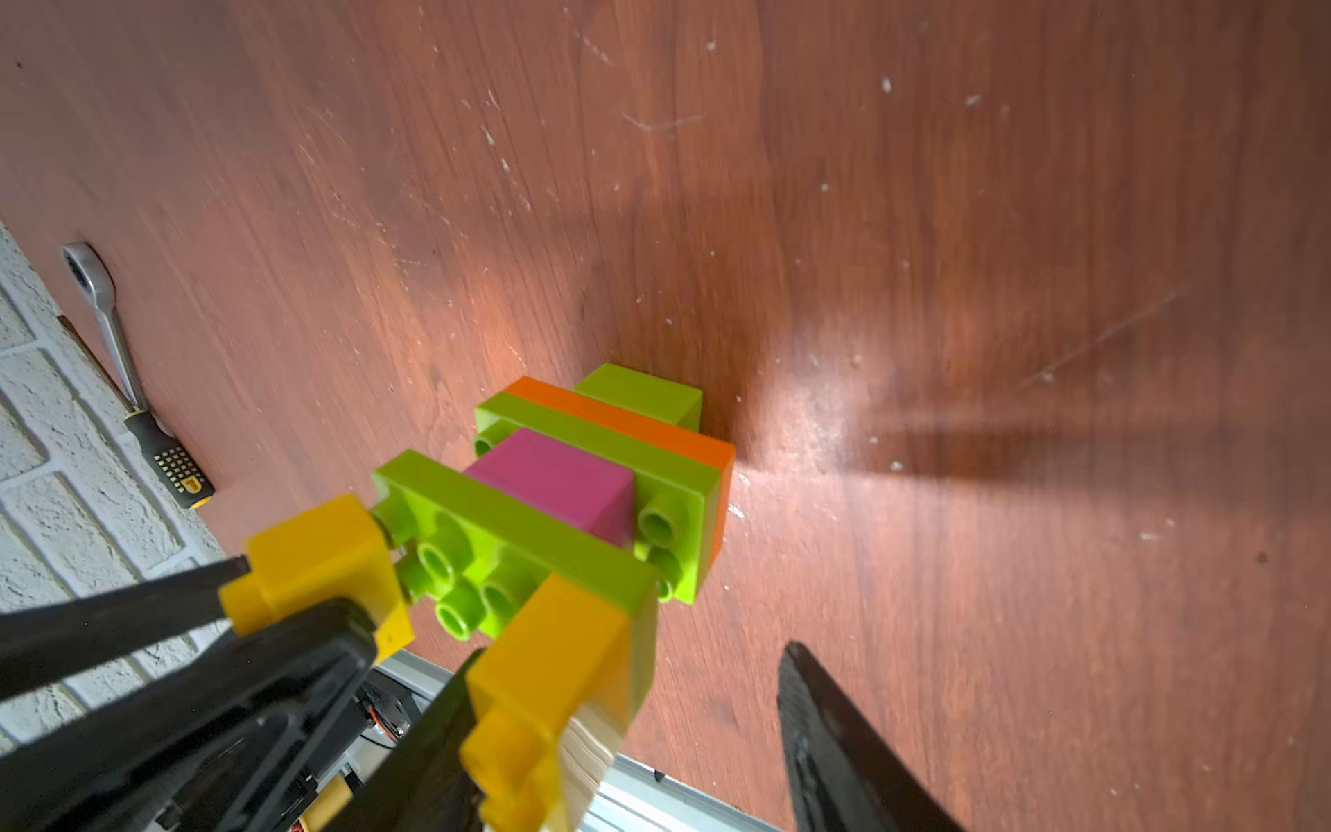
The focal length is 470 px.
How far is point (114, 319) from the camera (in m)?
0.36
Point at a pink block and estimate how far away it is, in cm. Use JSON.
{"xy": [575, 487], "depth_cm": 9.5}
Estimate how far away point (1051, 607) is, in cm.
10.4
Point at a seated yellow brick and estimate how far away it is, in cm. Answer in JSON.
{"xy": [321, 559], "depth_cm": 8.4}
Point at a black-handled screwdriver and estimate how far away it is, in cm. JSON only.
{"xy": [168, 457], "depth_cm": 42.7}
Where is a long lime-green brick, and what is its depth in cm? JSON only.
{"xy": [510, 532], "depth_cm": 8.3}
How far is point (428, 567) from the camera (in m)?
0.09
